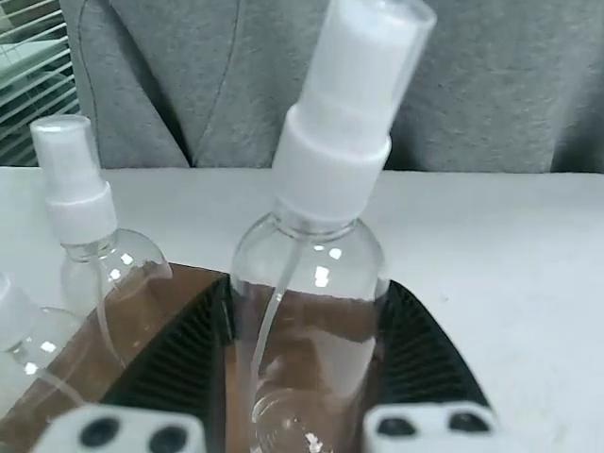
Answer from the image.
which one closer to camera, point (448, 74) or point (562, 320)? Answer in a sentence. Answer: For point (448, 74) versus point (562, 320), closer to the camera is point (562, 320).
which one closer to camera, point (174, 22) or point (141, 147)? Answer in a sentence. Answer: For point (174, 22) versus point (141, 147), closer to the camera is point (174, 22).
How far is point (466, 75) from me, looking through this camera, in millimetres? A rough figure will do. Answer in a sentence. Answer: The depth of point (466, 75) is 324 mm.
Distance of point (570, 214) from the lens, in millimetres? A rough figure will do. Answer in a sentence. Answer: In camera coordinates, point (570, 214) has a depth of 333 mm.
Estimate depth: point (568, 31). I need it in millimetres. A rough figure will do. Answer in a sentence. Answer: The camera is separated from point (568, 31) by 292 mm.
